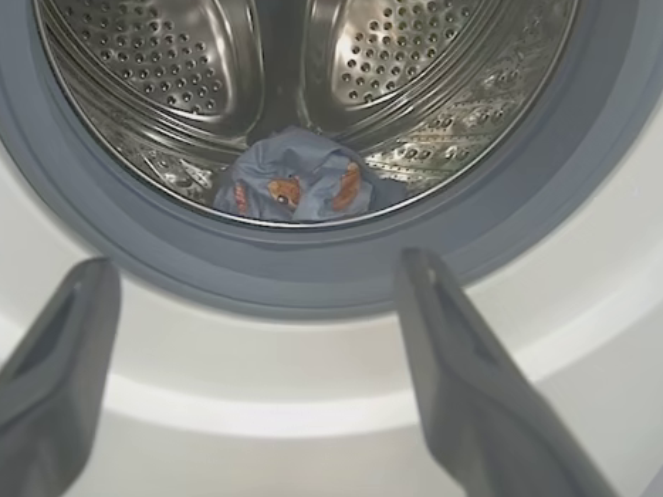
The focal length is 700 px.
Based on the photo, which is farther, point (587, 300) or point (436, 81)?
point (436, 81)

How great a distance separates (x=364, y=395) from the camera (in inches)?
17.60

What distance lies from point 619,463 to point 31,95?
44.5 cm

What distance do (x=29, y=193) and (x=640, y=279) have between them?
1.107 ft

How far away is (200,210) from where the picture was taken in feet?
1.396

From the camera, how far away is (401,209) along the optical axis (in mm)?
445

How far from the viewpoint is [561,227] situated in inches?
15.78

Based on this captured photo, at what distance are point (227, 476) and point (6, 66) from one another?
0.927ft

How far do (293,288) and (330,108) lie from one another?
14.36 inches

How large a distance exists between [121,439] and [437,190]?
0.242 metres

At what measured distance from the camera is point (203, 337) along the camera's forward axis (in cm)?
40.4

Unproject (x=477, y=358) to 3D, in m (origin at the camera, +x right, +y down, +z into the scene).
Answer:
(0.017, 0.013, 0.086)

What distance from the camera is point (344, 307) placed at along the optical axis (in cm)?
40.7

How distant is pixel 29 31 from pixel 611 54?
0.923ft

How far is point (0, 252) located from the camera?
34.5 centimetres

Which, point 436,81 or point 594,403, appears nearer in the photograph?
point 594,403

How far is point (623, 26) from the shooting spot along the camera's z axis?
0.341 m

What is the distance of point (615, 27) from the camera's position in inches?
13.81

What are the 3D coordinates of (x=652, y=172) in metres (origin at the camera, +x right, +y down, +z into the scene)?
(0.171, -0.041, 0.384)

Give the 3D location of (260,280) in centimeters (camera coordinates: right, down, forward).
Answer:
(-3.9, 1.7, 38.8)
